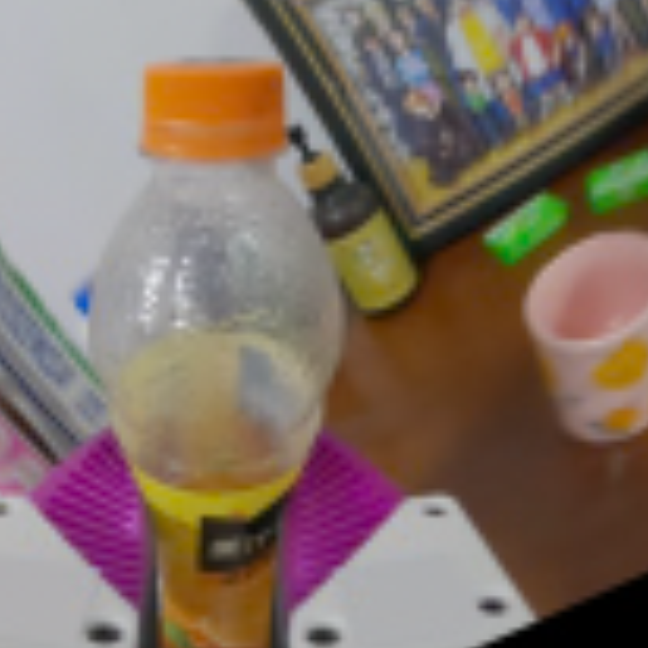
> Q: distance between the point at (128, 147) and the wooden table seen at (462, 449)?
Roughly 518 mm.
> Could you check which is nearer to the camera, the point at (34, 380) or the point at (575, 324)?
The point at (575, 324) is the nearer one.
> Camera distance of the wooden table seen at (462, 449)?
389 mm.
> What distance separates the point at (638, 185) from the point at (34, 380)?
They're about 573 mm apart.
